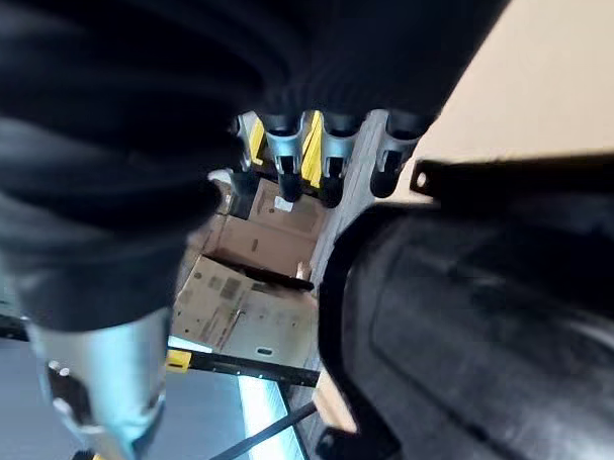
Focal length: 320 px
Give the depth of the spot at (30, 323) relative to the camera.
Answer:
6.7 cm.
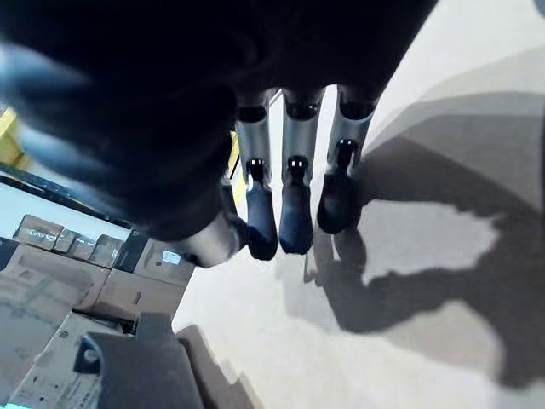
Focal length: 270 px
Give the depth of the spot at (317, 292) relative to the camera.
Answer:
10.7 cm.
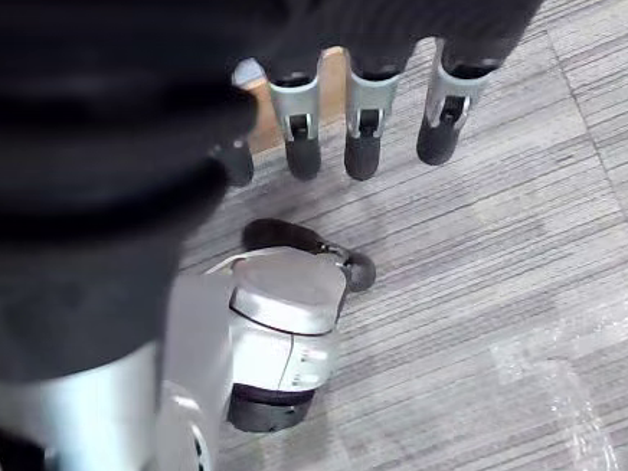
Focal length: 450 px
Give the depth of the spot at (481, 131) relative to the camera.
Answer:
59.7 cm.
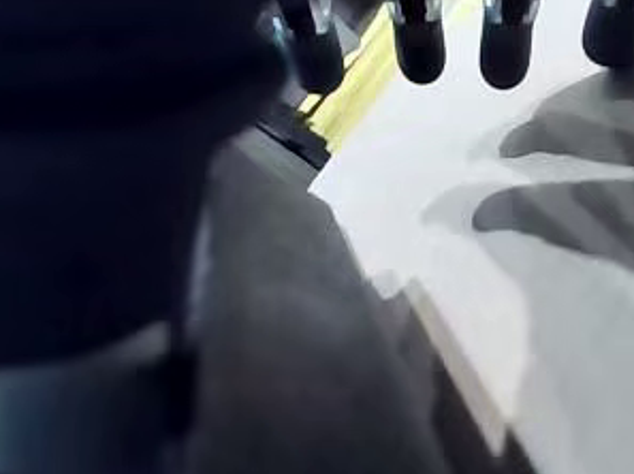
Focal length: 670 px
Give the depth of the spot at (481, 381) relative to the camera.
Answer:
12.1 cm.
